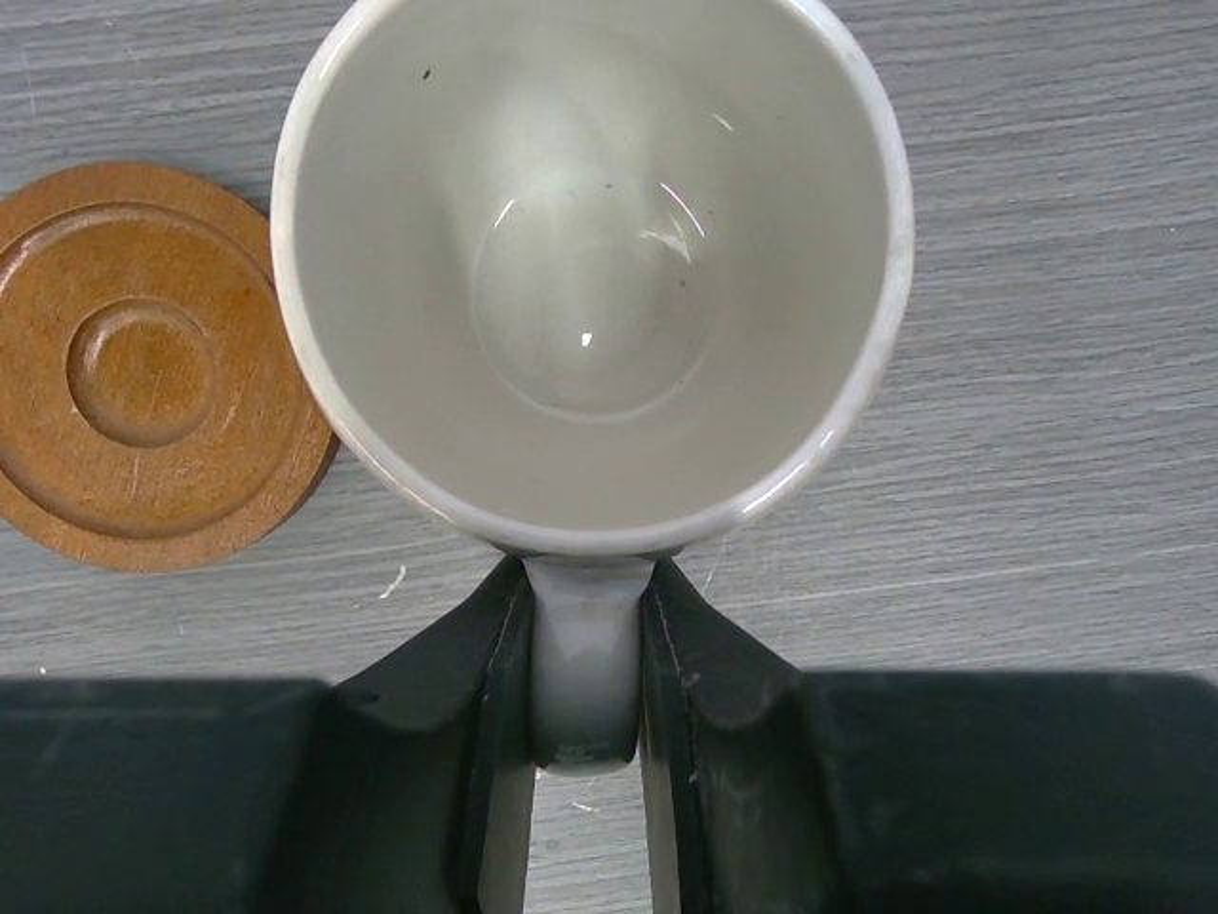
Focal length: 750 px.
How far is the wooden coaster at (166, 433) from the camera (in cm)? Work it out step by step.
Physical span ≈ 10.6 cm
Opposite edges: (167, 170), (167, 570)
Span in pixels = 570 − 170 = 400 px
Depth = focal length × physical span ÷ span in pixels = 750 × 10.6 ÷ 400 = 19.9 cm
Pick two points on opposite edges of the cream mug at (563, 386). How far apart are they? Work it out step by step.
Physical span ≈ 7.5 cm
Opposite edges: (311, 386), (874, 386)
Span in pixels = 874 − 311 = 563 px
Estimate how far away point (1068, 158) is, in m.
0.209
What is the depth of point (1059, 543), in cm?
22.1
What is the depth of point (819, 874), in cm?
4.3
